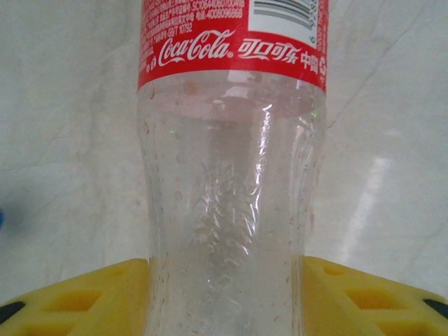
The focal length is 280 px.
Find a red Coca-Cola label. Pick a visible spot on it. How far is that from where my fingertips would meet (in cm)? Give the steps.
Where the fingertips would meet: at (222, 272), depth ≈ 9.3 cm
Red Coca-Cola label: at (276, 36), depth ≈ 7.0 cm
Forward = object depth − fingertip depth = 7.0 − 9.3 = -2.3 cm
Right of the fingertips ≈ 1.4 cm
Down from the fingertips ≈ -6.9 cm
Straight-line distance = √(forward² + right² + down²) = √((-2.3)² + 1.4² + (-6.9)²) = 7.4 cm
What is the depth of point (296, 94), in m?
0.08
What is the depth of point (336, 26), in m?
0.15
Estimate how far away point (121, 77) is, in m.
0.14
